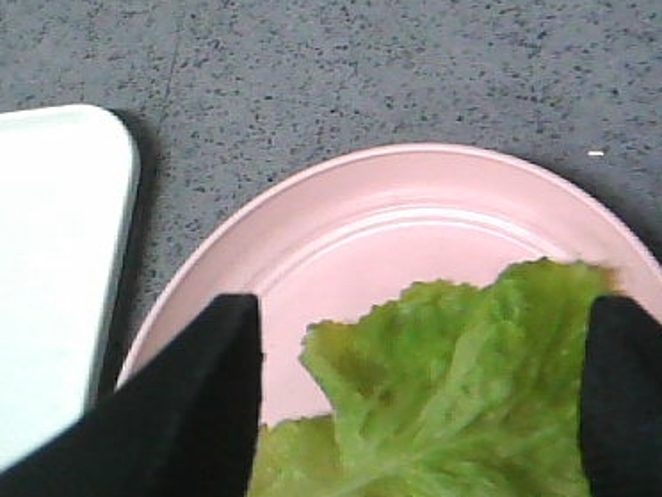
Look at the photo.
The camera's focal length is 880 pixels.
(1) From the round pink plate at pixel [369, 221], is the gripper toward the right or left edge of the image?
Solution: right
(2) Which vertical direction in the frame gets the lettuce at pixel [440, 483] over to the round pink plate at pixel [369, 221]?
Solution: up
